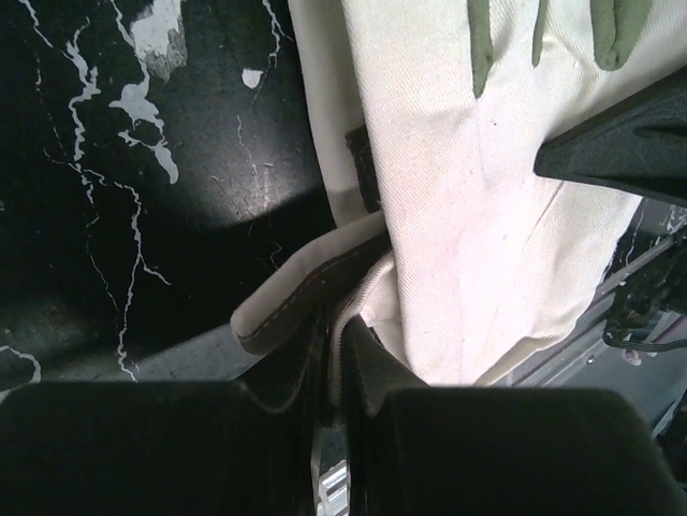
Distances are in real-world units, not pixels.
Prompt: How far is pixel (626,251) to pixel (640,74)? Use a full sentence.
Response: Measured point to point, pixel (626,251) and pixel (640,74) are 22.5 cm apart.

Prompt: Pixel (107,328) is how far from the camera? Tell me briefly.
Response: Pixel (107,328) sits 12.4 cm from the camera.

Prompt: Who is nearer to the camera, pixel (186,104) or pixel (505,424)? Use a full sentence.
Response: Of pixel (186,104) and pixel (505,424), the lower depth value goes to pixel (505,424).

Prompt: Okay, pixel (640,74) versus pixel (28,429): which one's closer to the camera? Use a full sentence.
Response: Between pixel (640,74) and pixel (28,429), the one that comes first in depth is pixel (28,429).

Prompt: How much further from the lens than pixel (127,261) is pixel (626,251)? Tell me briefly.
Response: Relative to pixel (127,261), pixel (626,251) is further back by 20.7 cm.

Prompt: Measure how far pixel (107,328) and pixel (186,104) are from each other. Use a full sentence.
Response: In the real scene, pixel (107,328) and pixel (186,104) are separated by 6.8 cm, point to point.

